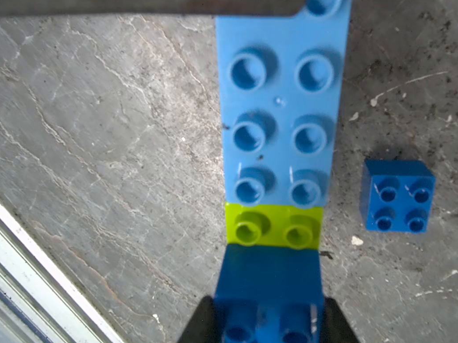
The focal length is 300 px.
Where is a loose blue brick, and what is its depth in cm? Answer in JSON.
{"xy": [400, 197], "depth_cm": 15.3}
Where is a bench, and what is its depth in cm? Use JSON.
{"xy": [48, 105], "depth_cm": 17.5}
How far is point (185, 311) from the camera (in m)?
0.22
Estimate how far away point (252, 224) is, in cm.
9.7
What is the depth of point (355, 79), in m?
0.15
